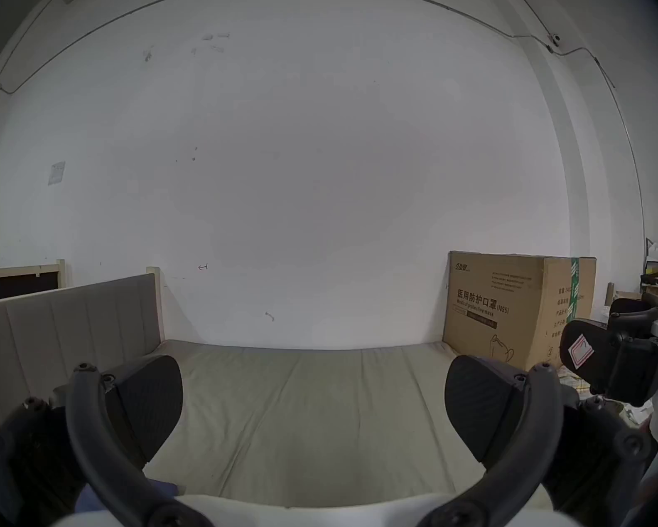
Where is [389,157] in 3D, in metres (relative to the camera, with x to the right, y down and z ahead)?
(0.311, -0.521, 1.080)

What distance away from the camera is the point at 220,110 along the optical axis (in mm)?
968

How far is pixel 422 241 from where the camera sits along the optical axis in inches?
44.58

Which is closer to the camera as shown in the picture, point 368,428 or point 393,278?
point 368,428

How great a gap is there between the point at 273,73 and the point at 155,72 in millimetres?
829

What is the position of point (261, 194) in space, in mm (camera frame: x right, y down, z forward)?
(-310, -321, 1033)

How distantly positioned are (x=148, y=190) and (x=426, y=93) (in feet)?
5.416

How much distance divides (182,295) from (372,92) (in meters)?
1.463

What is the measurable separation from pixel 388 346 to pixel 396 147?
3.326ft

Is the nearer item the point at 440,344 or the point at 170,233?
the point at 170,233

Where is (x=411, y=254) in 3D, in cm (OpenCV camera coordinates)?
(41.0, -4.2, 113.1)

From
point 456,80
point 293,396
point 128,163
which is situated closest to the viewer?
point 293,396

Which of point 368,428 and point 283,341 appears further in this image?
point 283,341

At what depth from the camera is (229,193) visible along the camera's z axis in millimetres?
1015

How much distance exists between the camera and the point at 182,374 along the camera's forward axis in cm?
72.6

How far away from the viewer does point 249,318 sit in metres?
1.074

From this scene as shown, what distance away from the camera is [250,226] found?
1.040m

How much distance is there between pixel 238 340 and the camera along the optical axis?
107.6 cm

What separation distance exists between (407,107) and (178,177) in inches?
50.42

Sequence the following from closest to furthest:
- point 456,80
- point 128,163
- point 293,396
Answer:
point 293,396 → point 128,163 → point 456,80

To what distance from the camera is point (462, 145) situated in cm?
111.1

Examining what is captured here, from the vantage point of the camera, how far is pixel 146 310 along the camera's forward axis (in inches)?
33.83

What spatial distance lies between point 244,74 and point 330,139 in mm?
641
